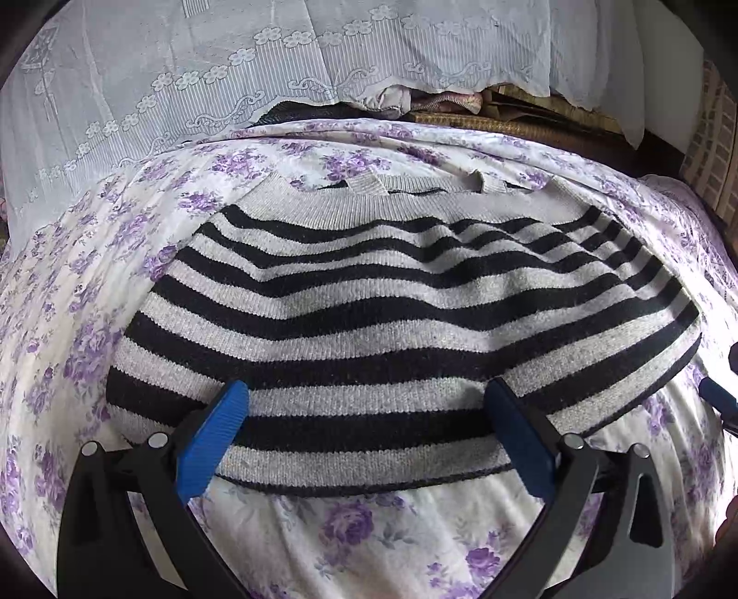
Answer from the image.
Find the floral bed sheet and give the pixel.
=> <369, 543>
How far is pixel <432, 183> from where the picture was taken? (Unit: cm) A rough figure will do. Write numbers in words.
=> twenty-seven centimetres
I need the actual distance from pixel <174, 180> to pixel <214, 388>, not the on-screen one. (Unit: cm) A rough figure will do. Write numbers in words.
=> thirty-two centimetres
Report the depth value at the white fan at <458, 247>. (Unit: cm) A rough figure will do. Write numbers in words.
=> can't see any white fan
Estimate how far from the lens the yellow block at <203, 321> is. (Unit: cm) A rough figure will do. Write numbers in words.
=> not found
